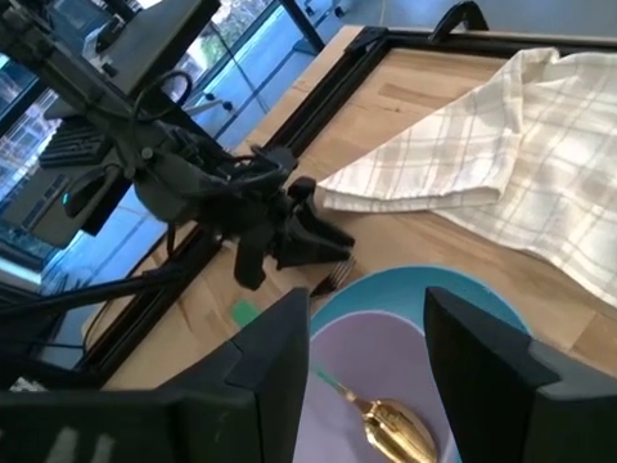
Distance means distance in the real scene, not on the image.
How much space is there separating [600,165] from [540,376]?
1.284 feet

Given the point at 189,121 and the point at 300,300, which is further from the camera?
the point at 189,121

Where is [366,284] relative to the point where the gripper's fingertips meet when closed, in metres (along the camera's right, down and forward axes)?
(0.043, 0.035, 0.310)

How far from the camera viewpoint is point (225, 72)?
3445mm

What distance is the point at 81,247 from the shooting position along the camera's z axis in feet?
11.069

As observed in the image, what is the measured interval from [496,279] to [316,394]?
0.192m

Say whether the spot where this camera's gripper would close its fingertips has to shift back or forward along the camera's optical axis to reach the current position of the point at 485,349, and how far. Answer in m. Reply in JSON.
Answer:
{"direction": "back", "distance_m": 0.038}

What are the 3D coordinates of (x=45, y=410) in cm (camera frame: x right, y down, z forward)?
(-2.2, 1.5, 3.6)

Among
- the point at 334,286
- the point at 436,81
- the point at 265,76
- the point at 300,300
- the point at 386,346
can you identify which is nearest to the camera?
the point at 300,300

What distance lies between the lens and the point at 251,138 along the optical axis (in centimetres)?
79.4

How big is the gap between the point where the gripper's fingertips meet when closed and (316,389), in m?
0.277

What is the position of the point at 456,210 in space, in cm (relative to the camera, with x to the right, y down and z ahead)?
(15.8, -2.3, 43.3)

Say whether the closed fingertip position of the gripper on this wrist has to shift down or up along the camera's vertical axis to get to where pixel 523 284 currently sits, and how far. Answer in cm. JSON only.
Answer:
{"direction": "down", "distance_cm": 2.9}

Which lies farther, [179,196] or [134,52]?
[134,52]

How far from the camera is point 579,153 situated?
0.382 meters

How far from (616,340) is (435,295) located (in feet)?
0.944

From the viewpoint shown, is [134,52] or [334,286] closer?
[334,286]

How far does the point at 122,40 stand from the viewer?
1.336m

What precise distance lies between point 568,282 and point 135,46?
1.228m

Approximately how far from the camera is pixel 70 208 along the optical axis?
37.78 inches

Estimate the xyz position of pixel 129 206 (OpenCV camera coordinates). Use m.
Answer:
(-1.320, -0.186, 3.161)

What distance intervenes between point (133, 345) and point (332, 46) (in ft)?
2.076

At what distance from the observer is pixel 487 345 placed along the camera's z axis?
0.071 metres

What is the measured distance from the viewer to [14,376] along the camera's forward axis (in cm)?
58.1

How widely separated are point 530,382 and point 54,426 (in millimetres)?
59

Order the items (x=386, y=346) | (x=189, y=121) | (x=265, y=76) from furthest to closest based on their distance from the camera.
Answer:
(x=265, y=76)
(x=189, y=121)
(x=386, y=346)

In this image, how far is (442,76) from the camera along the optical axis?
0.569 metres
